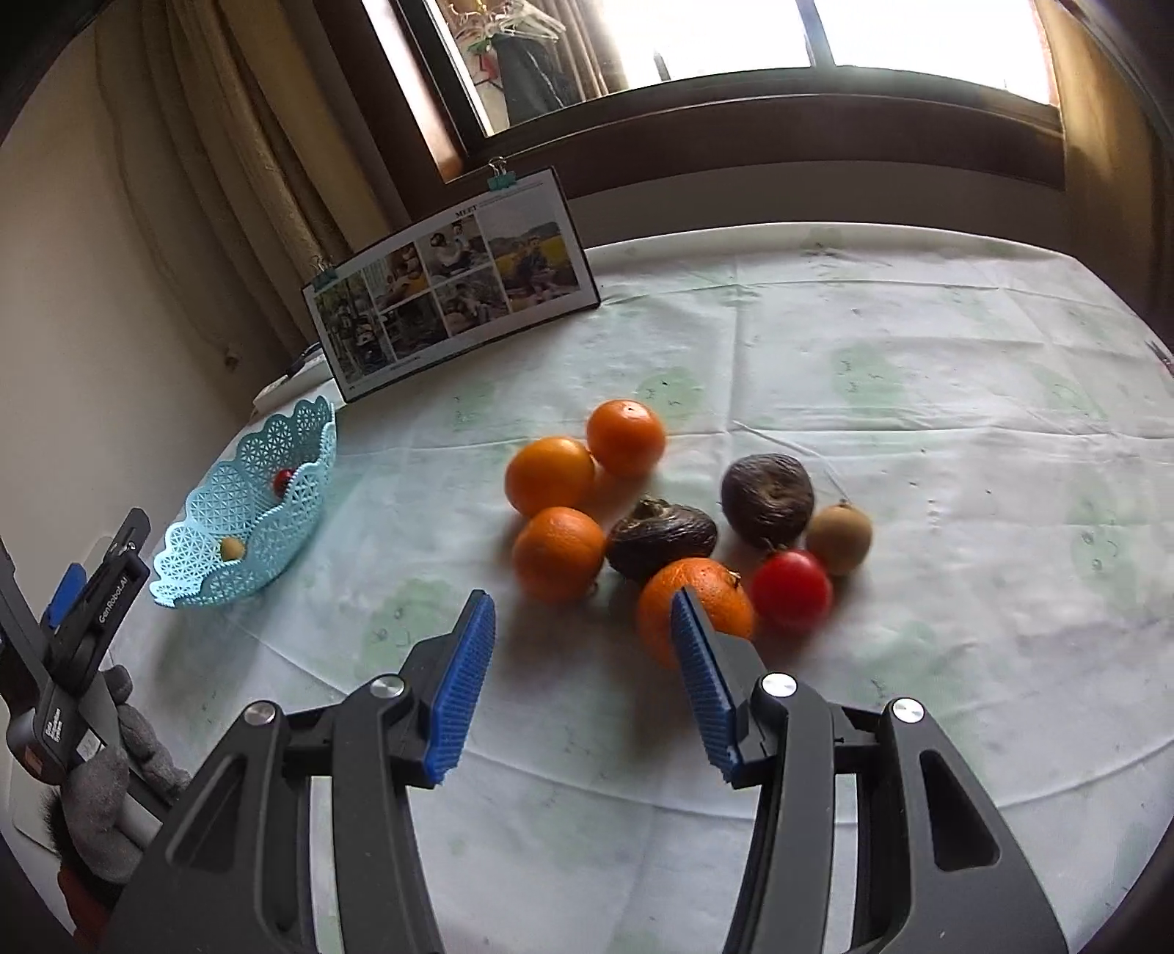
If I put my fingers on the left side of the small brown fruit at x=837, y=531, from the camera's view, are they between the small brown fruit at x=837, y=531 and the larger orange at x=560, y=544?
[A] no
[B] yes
[B] yes
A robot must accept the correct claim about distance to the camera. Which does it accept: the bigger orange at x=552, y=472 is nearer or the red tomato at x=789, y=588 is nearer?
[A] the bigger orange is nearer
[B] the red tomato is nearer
[B] the red tomato is nearer
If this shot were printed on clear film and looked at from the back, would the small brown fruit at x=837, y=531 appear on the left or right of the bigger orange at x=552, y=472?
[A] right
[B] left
[B] left
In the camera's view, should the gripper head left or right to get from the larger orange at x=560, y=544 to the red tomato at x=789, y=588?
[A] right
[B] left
[A] right
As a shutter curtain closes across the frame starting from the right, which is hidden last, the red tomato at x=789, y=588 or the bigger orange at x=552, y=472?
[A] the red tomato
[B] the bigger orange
[B] the bigger orange
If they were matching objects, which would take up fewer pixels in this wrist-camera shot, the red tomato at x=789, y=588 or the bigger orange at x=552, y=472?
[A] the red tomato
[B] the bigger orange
[B] the bigger orange
